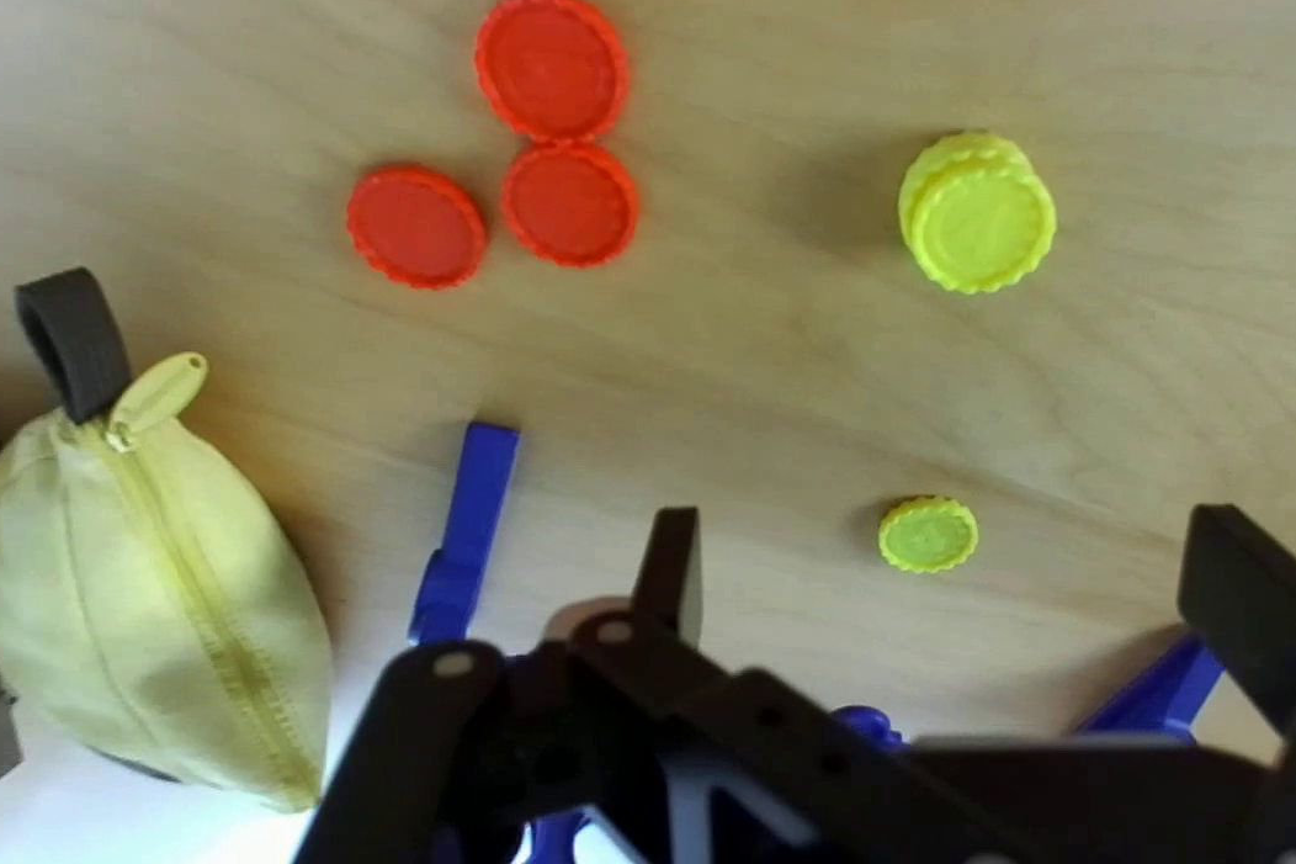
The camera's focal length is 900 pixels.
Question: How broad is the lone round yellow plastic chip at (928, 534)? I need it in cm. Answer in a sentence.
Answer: The lone round yellow plastic chip at (928, 534) measures 3.4 cm across.

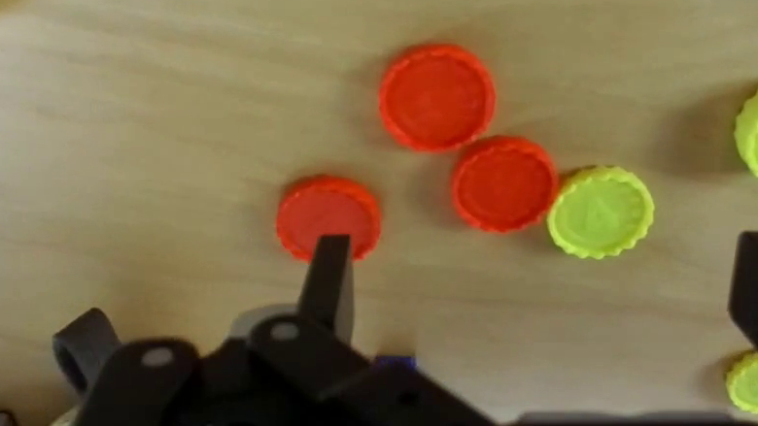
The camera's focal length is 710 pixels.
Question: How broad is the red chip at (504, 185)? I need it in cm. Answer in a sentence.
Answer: The red chip at (504, 185) measures 3.2 cm across.

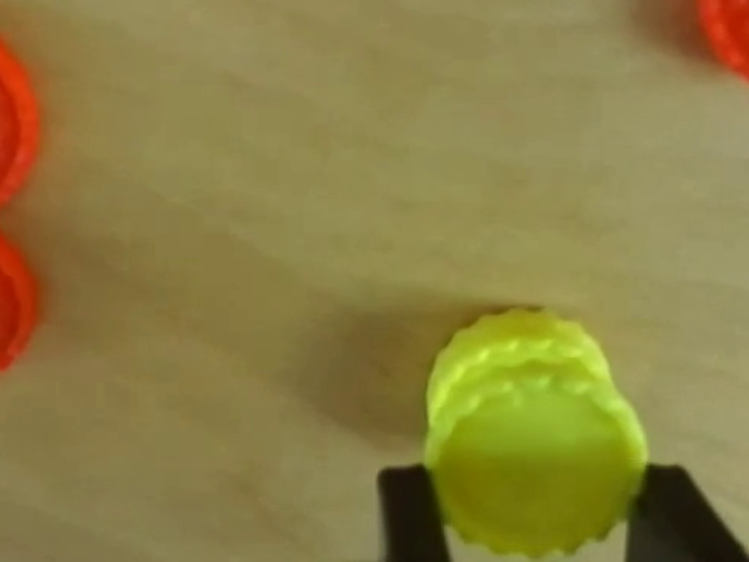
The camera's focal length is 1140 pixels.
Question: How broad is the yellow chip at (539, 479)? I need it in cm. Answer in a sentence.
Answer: The yellow chip at (539, 479) measures 2.9 cm across.

